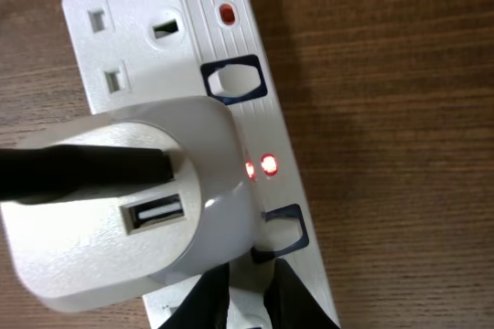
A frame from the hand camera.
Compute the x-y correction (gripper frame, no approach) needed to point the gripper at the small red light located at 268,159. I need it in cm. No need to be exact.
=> Go 1 centimetre to the right and 3 centimetres up.
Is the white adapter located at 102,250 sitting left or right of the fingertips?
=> Confirmed: left.
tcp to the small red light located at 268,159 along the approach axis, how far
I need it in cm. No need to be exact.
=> Estimated 2 centimetres.
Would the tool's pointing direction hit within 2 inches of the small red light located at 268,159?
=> Yes.
